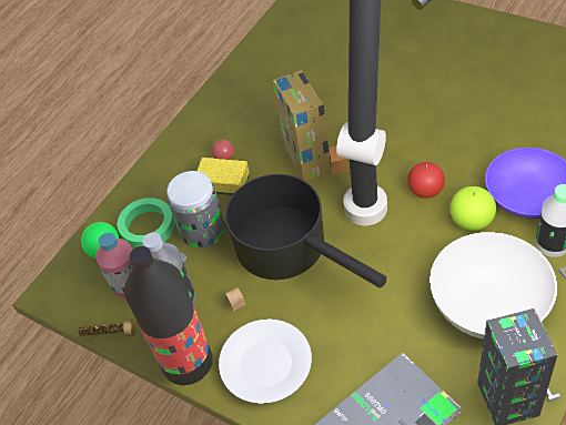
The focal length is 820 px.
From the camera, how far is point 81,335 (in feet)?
4.63

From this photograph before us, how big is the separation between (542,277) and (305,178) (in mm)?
481

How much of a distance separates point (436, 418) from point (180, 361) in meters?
0.40

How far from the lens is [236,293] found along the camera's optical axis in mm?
1415

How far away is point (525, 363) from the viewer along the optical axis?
1089 mm

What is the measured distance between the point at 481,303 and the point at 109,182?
1.44 metres

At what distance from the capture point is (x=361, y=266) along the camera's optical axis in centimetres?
130.6

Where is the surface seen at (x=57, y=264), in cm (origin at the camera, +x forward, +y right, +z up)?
(153.3, -42.6, -9.8)

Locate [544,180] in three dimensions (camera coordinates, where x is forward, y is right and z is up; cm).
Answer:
(151.2, 48.3, 5.9)

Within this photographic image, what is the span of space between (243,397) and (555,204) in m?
0.59

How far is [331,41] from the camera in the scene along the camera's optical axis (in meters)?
1.83

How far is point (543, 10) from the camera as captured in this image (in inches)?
107.92

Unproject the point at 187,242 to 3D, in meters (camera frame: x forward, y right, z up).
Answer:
(1.508, -0.178, -0.055)

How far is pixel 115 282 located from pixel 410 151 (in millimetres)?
619

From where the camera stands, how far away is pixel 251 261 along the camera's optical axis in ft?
4.68

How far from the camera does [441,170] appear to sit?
4.908 feet

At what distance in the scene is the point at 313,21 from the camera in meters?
1.88
